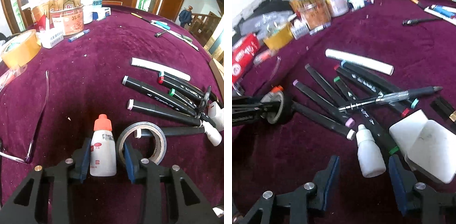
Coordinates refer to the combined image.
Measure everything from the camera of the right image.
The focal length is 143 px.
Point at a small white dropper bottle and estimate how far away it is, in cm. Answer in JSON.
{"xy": [370, 154], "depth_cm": 14.7}
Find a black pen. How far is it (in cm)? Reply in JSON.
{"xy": [392, 97], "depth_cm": 17.3}
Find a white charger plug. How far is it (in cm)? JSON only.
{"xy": [436, 149], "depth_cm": 11.3}
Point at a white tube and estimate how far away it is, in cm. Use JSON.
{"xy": [359, 60], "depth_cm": 22.8}
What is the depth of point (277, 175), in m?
0.18
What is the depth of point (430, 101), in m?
0.19
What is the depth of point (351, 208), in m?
0.15
